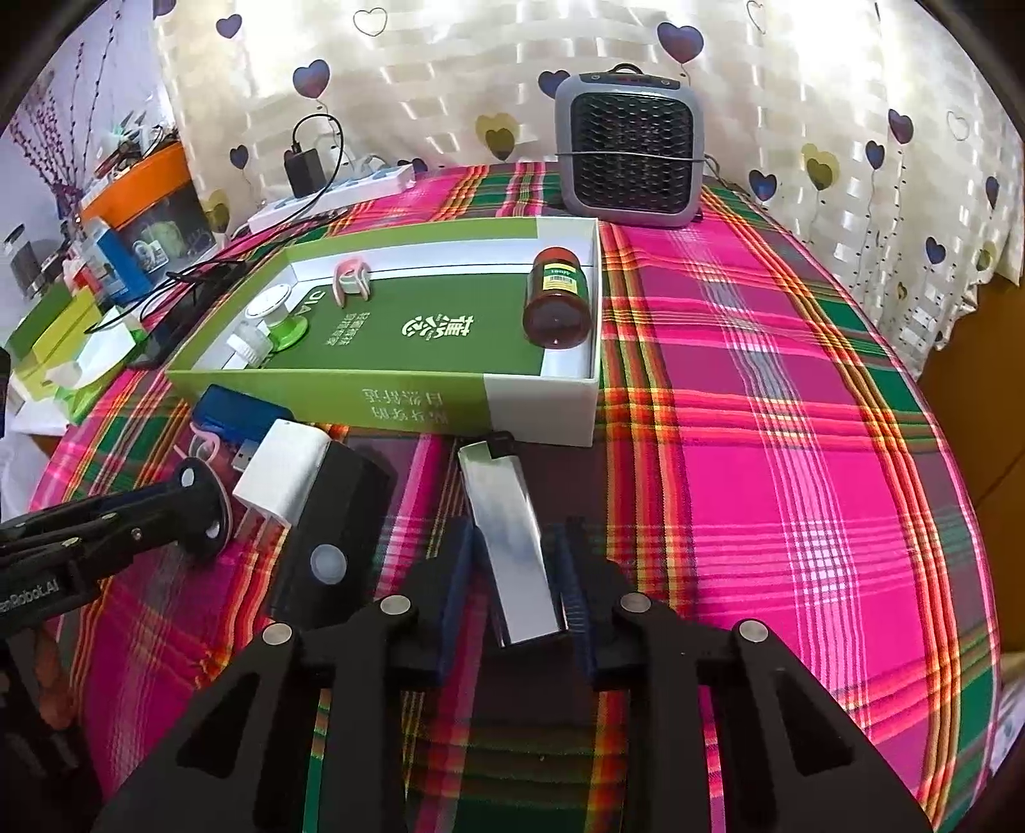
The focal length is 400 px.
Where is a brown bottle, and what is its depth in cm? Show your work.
Position in the image: (557, 313)
Opposite edges: (527, 298), (588, 298)
Size in the image = 588 - 527 = 61 px
Physical size ≈ 2.7 cm
Distance = focal length * physical size / size in the image = 400 * 2.7 / 61 = 17.7 cm
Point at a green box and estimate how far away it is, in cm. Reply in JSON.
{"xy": [553, 406], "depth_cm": 13.3}
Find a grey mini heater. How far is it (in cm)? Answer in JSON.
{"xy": [628, 131], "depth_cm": 21.9}
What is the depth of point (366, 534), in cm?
12.6
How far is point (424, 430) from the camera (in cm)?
15.8
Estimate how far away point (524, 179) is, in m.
0.40
